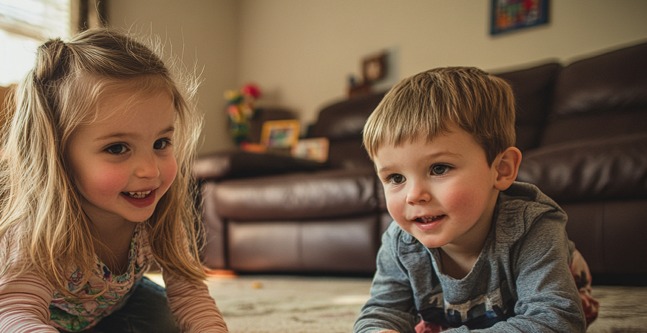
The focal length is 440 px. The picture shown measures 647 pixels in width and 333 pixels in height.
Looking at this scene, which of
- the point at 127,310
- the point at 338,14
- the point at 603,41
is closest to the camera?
the point at 127,310

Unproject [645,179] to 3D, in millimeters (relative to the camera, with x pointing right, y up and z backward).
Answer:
(878, -35, -1207)

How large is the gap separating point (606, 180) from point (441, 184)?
0.89 m

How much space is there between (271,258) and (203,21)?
9.20ft

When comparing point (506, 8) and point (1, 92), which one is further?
point (506, 8)

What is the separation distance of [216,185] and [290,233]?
433mm

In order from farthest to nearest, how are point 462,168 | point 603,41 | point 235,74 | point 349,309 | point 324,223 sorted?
point 235,74 → point 603,41 → point 324,223 → point 349,309 → point 462,168

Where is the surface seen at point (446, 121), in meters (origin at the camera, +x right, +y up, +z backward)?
(0.18, 0.07, -0.65)

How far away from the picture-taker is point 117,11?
10.7ft

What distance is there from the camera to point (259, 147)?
336 centimetres

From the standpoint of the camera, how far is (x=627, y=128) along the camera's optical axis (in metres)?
1.75

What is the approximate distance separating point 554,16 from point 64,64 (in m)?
2.51

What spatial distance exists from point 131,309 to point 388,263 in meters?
0.53

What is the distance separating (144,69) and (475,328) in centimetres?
69

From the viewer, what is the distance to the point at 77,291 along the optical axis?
710 millimetres

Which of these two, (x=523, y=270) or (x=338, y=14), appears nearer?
(x=523, y=270)

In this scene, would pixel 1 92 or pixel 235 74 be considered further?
pixel 235 74

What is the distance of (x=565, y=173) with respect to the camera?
51.8 inches

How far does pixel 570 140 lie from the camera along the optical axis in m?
1.87

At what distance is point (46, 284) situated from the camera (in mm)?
634

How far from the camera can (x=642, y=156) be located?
1.21m

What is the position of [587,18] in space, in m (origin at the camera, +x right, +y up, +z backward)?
(1.38, 0.78, -2.32)

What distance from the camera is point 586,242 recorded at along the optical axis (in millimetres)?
1309
